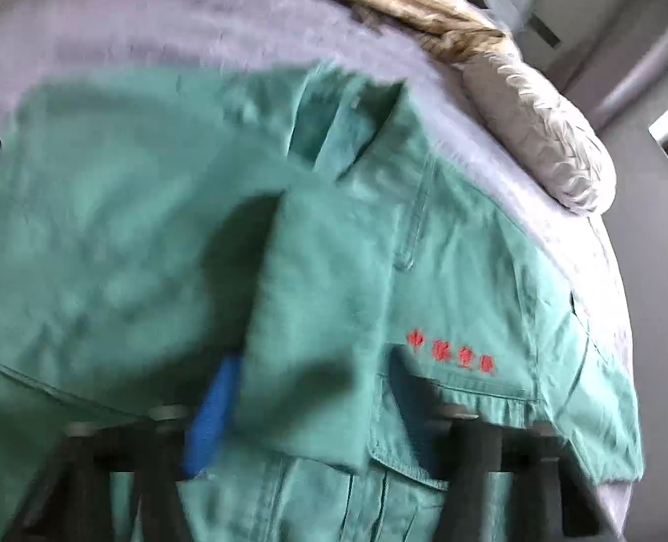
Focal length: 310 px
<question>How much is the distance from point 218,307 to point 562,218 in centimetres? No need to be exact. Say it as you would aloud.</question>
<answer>forty-eight centimetres</answer>
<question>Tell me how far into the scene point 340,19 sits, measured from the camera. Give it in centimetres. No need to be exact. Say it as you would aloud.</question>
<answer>thirty-eight centimetres</answer>
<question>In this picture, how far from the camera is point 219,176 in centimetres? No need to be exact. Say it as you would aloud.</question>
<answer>seventeen centimetres</answer>
